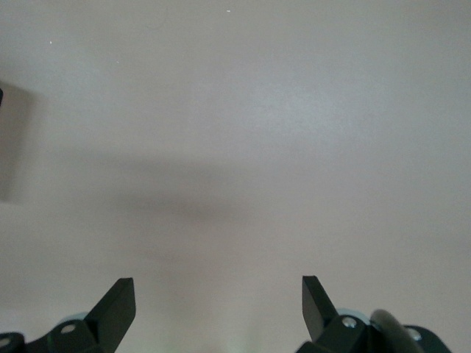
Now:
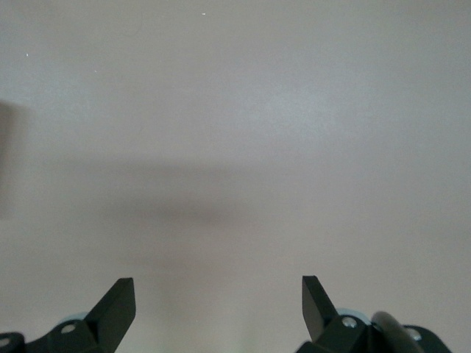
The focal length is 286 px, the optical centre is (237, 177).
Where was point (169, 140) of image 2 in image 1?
[187, 135]
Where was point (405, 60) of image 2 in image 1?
[425, 67]
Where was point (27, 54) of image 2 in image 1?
[51, 42]
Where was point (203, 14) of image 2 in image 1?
[228, 11]
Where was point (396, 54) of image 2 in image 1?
[416, 60]
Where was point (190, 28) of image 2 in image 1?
[215, 24]
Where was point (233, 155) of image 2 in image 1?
[249, 152]
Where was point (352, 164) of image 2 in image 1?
[366, 167]
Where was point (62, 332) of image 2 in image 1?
on the gripper
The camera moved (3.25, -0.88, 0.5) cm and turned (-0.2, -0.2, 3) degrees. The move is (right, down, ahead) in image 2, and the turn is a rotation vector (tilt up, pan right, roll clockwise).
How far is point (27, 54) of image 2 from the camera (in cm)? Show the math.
Match in image 1: (51, 42)
Lens distortion: small
Without the rotation = (51, 42) rotated by (0.2, 0.2, -3) degrees = (45, 51)
Disparity in x = 45 - 27 = 18 px
Pixels from centre = 45 - 237 = -192 px
Depth = (focal length * move right - pixels from centre * move ahead) / disparity = (286 * 3.25 - (-192) * 0.5) / 18 = (929.5 - (-96)) / 18 = 1025.5 / 18 = 57.0 cm
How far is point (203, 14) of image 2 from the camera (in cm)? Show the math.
Match in image 1: (228, 11)
Lens distortion: small
Without the rotation = (228, 11) rotated by (0.2, 0.2, -3) degrees = (220, 10)
Disparity in x = 220 - 203 = 17 px
Pixels from centre = 220 - 237 = -17 px
Depth = (focal length * move right - pixels from centre * move ahead) / disparity = (286 * 3.25 - (-17) * 0.5) / 17 = (929.5 - (-8.5)) / 17 = 938 / 17 = 55.2 cm
